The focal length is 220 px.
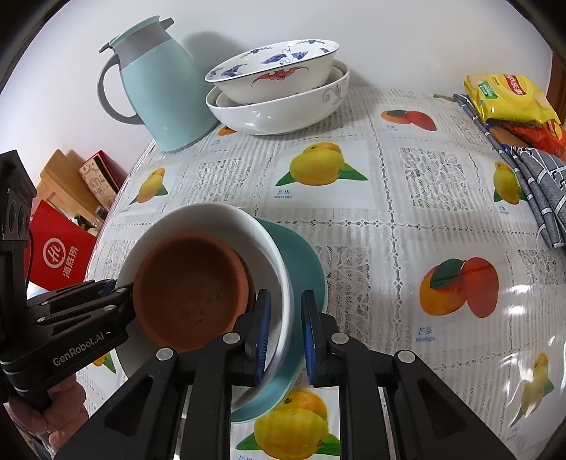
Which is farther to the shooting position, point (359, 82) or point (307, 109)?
point (359, 82)

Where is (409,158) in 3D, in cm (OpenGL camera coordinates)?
(13.3, 9.0, -19.8)

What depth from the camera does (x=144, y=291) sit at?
10.9 cm

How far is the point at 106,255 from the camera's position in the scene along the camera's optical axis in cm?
23.3

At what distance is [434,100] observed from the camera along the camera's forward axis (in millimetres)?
254

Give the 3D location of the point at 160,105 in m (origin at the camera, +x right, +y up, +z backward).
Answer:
(-0.188, 0.201, -0.236)

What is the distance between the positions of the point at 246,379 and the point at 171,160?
0.34m

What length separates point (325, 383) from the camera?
0.07 meters

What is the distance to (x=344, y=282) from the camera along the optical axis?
0.16 metres

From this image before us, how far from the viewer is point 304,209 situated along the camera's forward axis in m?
0.19

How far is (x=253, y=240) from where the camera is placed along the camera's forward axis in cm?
12.3

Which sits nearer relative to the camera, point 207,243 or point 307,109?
point 207,243

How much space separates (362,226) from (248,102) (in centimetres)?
18.9

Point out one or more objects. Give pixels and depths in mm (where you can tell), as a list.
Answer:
- white bowl (219,219): 129 mm
- red bag (61,254)
- brown bowl (191,287): 125 mm

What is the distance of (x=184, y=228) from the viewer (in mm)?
134

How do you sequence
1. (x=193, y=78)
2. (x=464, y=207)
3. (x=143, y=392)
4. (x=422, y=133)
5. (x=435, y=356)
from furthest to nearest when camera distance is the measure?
(x=193, y=78), (x=422, y=133), (x=464, y=207), (x=435, y=356), (x=143, y=392)
